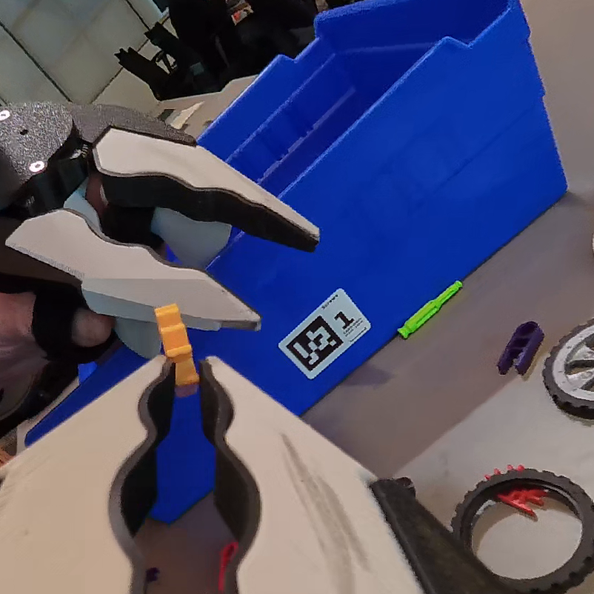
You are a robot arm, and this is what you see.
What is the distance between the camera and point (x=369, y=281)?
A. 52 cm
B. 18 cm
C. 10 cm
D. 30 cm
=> D
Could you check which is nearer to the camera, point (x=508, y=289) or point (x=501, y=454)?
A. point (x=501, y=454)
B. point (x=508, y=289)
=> A
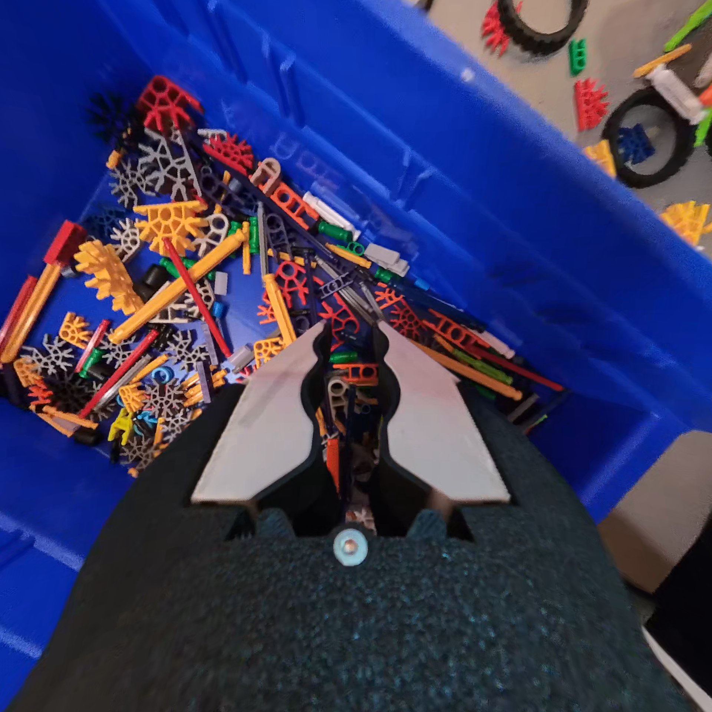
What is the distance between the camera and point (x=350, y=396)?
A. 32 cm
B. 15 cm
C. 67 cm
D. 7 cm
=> B
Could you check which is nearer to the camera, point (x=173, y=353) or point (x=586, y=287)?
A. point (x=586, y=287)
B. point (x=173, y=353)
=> A
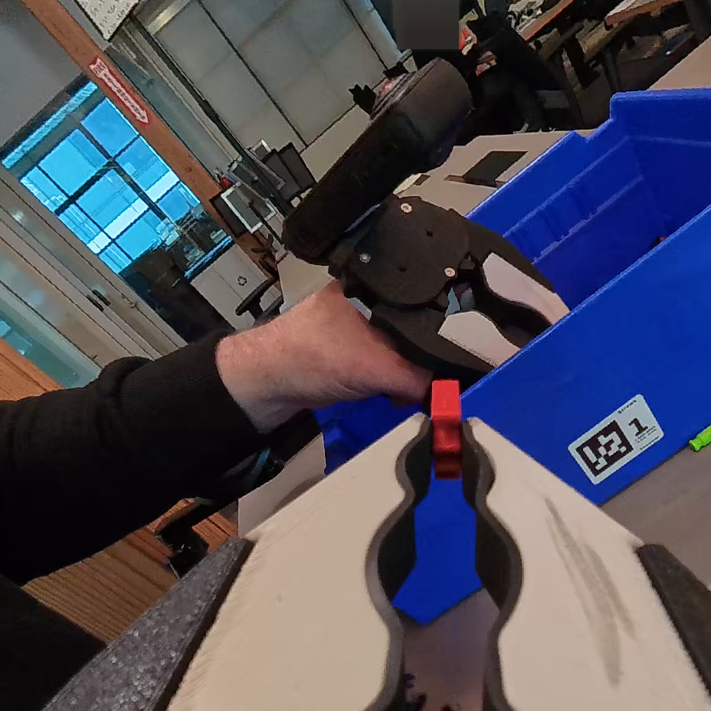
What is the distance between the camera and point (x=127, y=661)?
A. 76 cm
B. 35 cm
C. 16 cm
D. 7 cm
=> D
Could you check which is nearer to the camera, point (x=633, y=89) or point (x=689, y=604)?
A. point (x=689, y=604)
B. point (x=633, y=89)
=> A
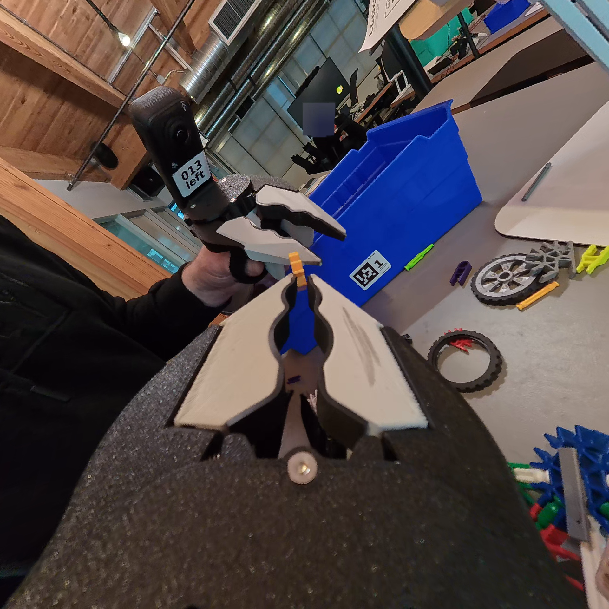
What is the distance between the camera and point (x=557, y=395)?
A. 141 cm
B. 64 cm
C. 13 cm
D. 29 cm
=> C
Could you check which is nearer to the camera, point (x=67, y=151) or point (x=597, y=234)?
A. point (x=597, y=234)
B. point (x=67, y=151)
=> A
